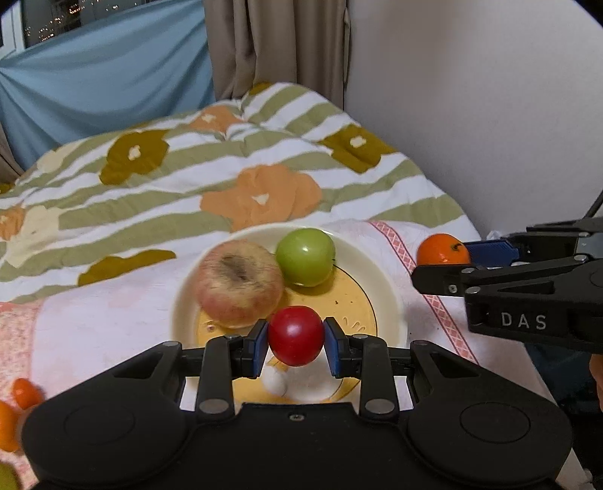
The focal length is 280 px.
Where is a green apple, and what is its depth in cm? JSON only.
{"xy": [305, 256], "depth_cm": 24.1}
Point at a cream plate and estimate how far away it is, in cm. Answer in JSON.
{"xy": [381, 275], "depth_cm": 25.0}
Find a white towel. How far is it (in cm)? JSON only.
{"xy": [106, 309], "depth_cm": 25.0}
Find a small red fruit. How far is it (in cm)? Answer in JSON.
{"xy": [296, 336], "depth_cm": 13.7}
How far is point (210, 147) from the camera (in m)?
0.703
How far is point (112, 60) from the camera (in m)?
0.814
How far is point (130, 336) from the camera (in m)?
0.234
